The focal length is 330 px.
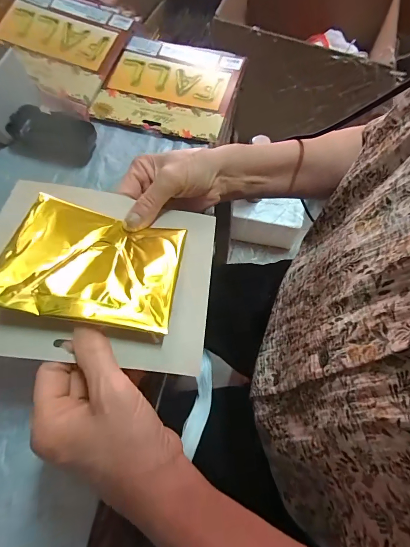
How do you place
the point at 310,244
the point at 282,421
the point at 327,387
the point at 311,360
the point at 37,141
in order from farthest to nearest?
the point at 37,141, the point at 310,244, the point at 282,421, the point at 311,360, the point at 327,387

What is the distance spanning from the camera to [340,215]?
35.7 centimetres

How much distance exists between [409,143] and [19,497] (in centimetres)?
48.2

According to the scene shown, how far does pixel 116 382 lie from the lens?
0.22 m

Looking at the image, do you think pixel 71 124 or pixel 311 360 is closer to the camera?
pixel 311 360

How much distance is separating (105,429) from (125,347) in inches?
2.54

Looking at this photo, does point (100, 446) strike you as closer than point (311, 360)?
Yes

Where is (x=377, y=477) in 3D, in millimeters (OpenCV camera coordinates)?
(108, 126, 195)

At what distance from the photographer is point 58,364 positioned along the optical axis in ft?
0.82

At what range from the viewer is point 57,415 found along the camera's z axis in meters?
0.23

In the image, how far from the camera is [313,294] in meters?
0.31

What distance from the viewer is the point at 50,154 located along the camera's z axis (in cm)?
45.7

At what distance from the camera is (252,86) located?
2.677ft

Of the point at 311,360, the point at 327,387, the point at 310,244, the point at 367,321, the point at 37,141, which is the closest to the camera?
the point at 367,321

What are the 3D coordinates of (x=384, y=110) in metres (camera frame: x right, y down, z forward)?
(0.491, -0.439, 0.820)

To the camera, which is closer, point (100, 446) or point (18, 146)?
point (100, 446)

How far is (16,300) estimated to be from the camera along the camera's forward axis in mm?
242

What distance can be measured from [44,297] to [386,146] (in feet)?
1.07

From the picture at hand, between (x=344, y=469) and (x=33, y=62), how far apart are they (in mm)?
619

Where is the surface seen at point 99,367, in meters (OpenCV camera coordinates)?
(-0.068, 0.062, 0.227)

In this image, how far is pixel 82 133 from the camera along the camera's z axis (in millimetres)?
446

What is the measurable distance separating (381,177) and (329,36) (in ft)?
3.10

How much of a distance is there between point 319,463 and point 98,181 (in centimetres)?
40.1
